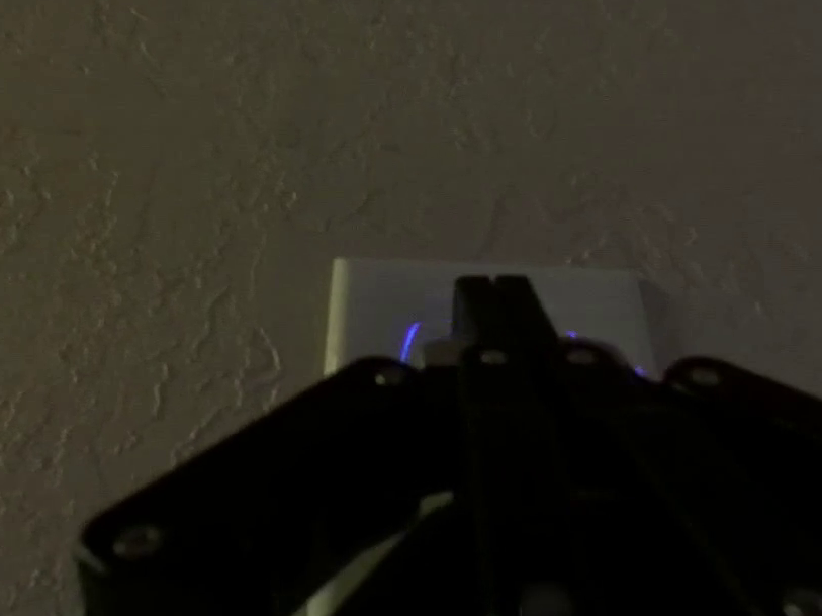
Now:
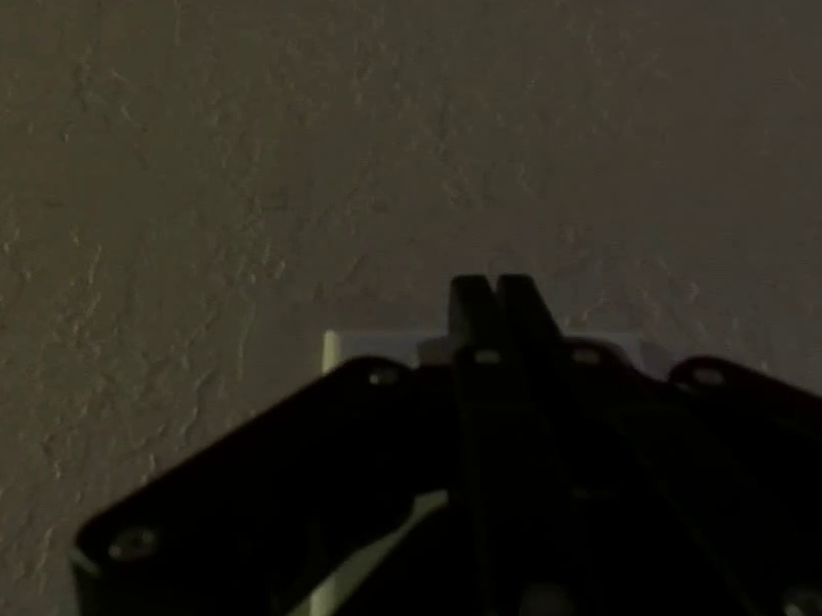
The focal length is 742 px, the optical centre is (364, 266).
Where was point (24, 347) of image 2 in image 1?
[43, 262]
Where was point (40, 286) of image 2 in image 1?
[60, 207]
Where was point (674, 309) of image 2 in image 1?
[672, 251]
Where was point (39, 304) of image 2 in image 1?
[59, 224]
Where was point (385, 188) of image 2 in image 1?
[396, 129]
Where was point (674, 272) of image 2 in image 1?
[673, 217]
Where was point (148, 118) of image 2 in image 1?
[166, 55]
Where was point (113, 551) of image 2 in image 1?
on the gripper
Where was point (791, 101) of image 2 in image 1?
[793, 63]
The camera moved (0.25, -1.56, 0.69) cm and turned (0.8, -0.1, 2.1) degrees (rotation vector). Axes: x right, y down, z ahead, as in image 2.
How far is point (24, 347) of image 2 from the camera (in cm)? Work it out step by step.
In image 1: (43, 262)
Lens distortion: small
Corrected for the turn = (43, 262) rotated by (-0.8, 0.1, -2.1) degrees = (45, 284)
Parallax in y = 284 - 347 = -63 px
Pixels from centre = 284 - 266 = 18 px
Depth = (focal length · move down - pixels from centre · move ahead) / parallax = (742 · (-1.56) - 18 · 0.69) / (-63) = (-1157.52 - 12.42) / (-63) = -1169.94 / (-63) = 18.6 cm
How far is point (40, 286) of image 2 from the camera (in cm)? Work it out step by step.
In image 1: (60, 207)
Lens distortion: small
Corrected for the turn = (60, 207) rotated by (-0.8, 0.1, -2.1) degrees = (60, 229)
Parallax in y = 229 - 286 = -57 px
Pixels from centre = 229 - 266 = -37 px
Depth = (focal length · move down - pixels from centre · move ahead) / parallax = (742 · (-1.56) - (-37) · 0.69) / (-57) = (-1157.52 - (-25.53)) / (-57) = -1131.99 / (-57) = 19.9 cm
